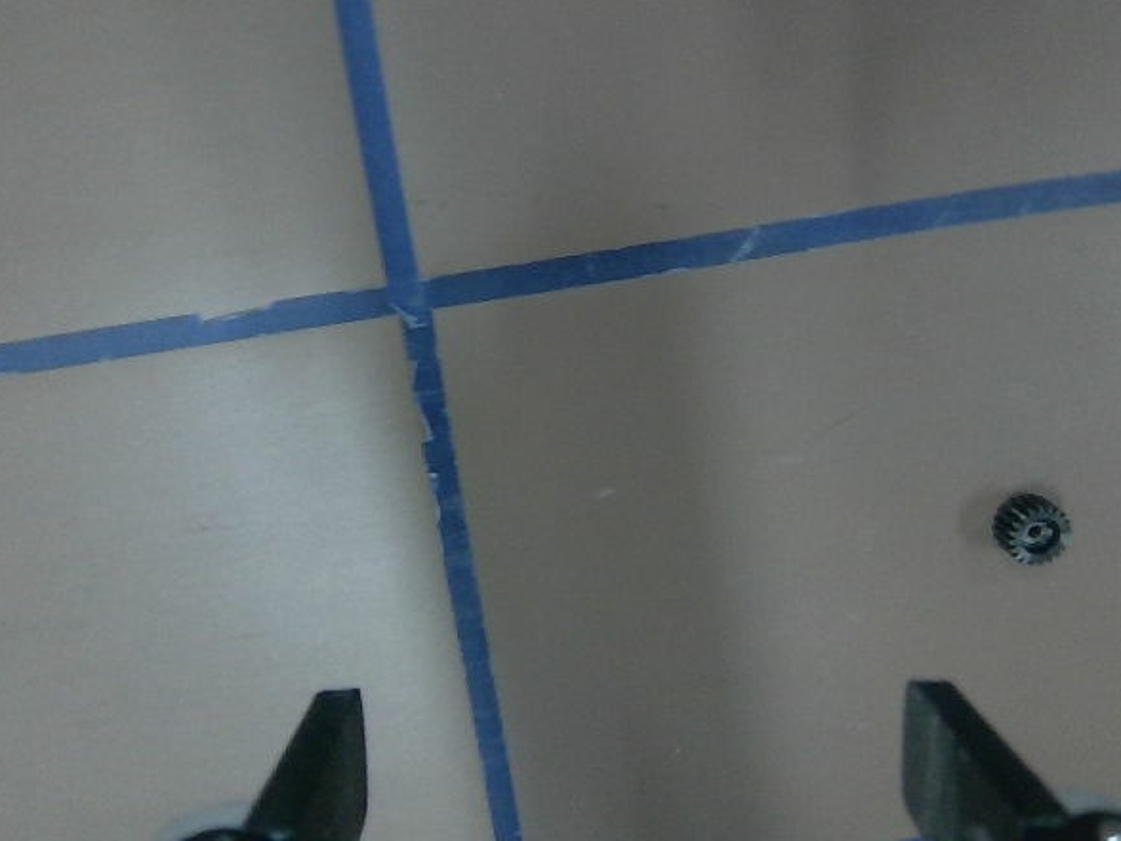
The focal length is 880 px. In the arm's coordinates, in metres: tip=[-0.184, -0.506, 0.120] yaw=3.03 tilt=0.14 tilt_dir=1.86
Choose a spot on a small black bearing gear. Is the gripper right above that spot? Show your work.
Small black bearing gear: at (1032, 527)
Going straight down, the gripper lands at: (578, 466)
Gap right in the picture ≈ 0.154 m
Gap up in the picture ≈ -0.027 m
Picture right, in the arm's axes = (cos(yaw), sin(yaw)) = (cos(3.03), sin(3.03)) = (-0.994, 0.111)
Picture up, in the arm's axes = (-sin(yaw), cos(yaw)) = (-0.111, -0.994)
Move = gap right · picture right + gap up · picture up = 0.154 · (-0.994, 0.111) + (-0.027) · (-0.111, -0.994) = (-0.150, 0.044) m
Target = tip + move = (-0.184, -0.506) + (-0.150, 0.044) = (-0.334, -0.462) m
Length of the move = √((-0.150)² + 0.044²) = 0.156 m
Lined up (within 0.02 m)? 0.156 ≥ 0.02, so no
